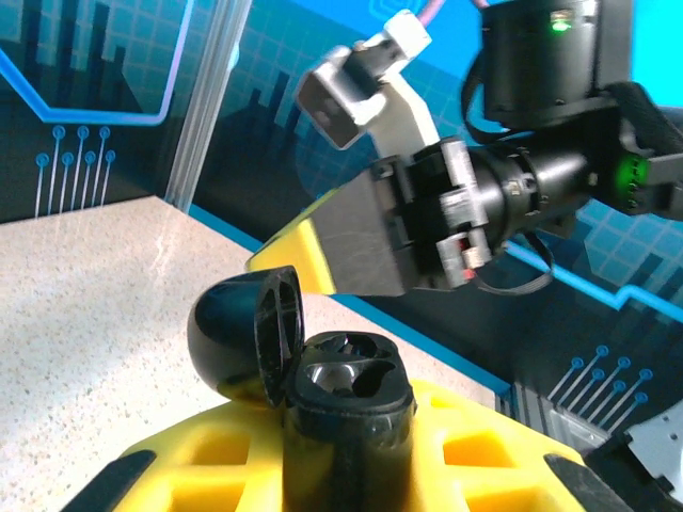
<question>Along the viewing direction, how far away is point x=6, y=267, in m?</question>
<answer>About 0.477 m from the camera.</answer>
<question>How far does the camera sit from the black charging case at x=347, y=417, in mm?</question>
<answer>It's 58 mm away.</answer>
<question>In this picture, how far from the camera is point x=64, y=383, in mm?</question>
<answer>Roughly 380 mm.</answer>
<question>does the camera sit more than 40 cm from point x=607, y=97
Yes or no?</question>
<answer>No.</answer>
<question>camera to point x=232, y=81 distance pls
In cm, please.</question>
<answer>Close to 75.6 cm.</answer>
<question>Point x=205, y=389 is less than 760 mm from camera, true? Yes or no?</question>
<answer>Yes.</answer>
